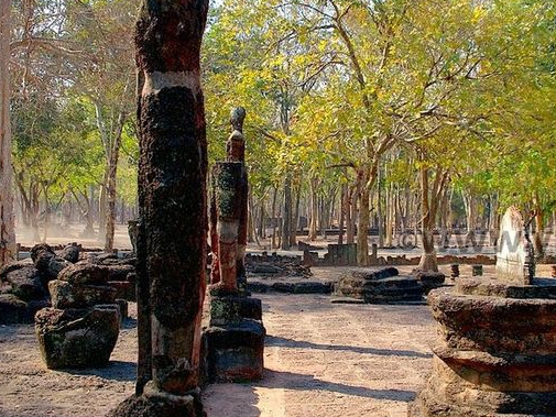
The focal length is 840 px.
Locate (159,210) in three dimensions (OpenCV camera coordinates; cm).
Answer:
(-50, 1, 354)

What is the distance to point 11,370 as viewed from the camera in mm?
7332

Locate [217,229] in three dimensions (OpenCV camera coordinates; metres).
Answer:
(-0.64, 0.22, 9.00)

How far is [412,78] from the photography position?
703 inches

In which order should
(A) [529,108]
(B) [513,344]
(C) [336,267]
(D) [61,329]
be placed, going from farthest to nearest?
1. (C) [336,267]
2. (A) [529,108]
3. (D) [61,329]
4. (B) [513,344]

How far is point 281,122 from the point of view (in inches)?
1231

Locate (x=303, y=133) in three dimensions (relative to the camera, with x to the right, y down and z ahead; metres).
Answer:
(0.56, -1.64, 18.36)

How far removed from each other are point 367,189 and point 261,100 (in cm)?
339

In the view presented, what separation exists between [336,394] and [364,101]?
11.4 meters

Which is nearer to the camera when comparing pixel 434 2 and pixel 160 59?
pixel 160 59

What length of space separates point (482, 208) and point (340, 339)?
1684 inches

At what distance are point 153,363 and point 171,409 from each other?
22 cm

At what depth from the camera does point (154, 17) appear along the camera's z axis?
3667 mm

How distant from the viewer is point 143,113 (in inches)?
144

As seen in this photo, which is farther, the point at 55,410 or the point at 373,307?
the point at 373,307

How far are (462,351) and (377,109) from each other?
12411 millimetres

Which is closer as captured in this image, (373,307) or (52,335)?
(52,335)

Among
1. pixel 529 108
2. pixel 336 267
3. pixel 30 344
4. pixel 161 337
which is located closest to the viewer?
pixel 161 337

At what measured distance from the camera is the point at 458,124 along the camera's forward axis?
60.9ft

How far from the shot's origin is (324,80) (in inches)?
893

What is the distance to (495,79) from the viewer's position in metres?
17.9

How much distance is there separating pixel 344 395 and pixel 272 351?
2313mm

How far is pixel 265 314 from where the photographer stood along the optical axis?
13.0 metres
